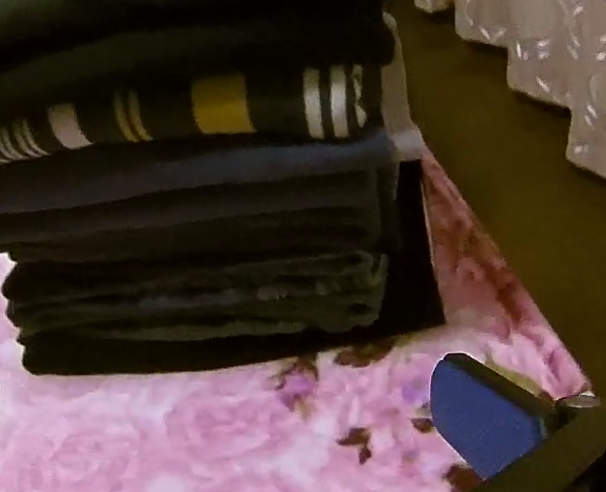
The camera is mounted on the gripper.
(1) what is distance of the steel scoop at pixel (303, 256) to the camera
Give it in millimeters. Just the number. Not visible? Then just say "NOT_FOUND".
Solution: NOT_FOUND
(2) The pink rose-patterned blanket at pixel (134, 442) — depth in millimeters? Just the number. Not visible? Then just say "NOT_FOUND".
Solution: 527
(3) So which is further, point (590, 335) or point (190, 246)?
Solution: point (590, 335)
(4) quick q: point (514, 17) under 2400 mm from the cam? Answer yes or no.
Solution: Yes
